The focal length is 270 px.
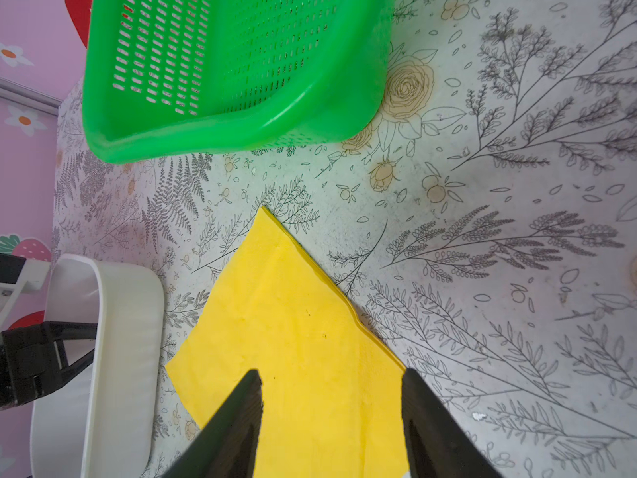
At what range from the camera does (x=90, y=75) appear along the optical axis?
0.228 m

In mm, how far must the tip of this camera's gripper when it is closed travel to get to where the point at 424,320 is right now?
89

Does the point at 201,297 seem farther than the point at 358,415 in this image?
Yes

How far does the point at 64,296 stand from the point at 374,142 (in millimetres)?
418

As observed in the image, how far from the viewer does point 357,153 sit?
193mm

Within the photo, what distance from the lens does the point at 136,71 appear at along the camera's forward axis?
0.807 ft

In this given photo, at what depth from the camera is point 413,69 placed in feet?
0.571

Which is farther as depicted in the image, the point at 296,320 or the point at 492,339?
the point at 296,320

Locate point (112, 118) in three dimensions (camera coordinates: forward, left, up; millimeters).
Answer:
(229, 171, 94)

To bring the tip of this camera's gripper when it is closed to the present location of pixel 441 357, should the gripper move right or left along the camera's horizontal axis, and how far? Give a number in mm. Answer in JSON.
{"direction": "right", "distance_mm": 68}

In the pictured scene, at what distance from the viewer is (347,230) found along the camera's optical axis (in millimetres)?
194

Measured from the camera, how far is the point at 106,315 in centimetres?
25.5

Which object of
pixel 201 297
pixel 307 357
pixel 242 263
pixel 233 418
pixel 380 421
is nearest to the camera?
pixel 233 418

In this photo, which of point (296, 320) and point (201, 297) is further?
point (201, 297)

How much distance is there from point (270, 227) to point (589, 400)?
0.215 meters

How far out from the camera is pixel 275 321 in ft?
0.730

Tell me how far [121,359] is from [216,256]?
0.422ft

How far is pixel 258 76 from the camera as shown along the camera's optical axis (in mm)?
251

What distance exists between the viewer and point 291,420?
0.206 meters

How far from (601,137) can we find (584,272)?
61 millimetres

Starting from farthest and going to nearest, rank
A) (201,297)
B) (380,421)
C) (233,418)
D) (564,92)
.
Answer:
(201,297) > (380,421) > (564,92) > (233,418)

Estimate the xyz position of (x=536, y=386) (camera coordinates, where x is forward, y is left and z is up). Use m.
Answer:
(0.129, -0.108, -0.069)

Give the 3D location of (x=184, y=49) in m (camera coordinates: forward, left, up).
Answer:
(0.271, 0.133, 0.177)

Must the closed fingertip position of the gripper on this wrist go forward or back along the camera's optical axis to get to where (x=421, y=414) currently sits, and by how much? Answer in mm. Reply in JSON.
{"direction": "back", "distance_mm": 22}

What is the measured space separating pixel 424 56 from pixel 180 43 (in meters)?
0.237

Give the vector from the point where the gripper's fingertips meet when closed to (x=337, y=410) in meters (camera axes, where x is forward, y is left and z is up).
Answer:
(0.089, -0.009, -0.061)
